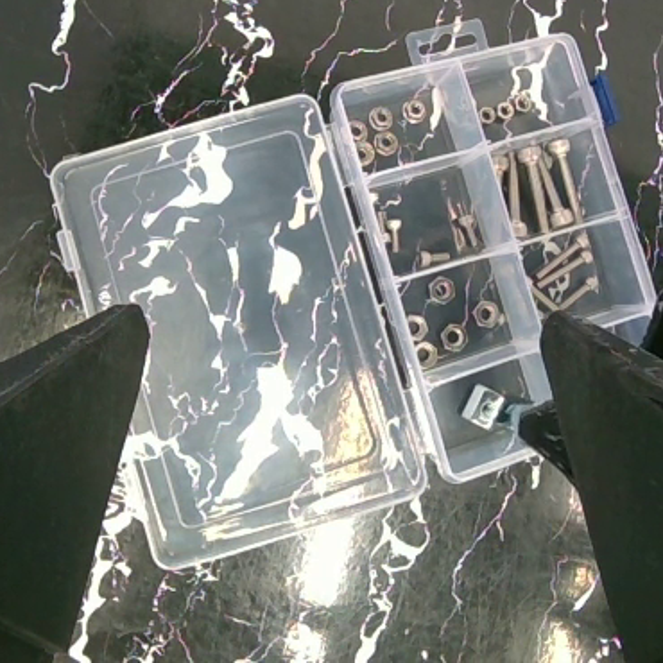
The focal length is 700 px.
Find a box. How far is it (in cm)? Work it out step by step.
Pixel: (282, 421)
Opposite edges: (302, 97), (423, 485)
Apparent span = sqrt((423 - 302)^2 + (485 - 97)^2) = 406 px
True span: about 21.1 cm
Depth = focal length * true span / apparent span = 700 * 21.1 / 406 = 36.4 cm
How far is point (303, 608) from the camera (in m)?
0.34
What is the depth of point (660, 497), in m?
0.10
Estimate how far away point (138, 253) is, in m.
0.35
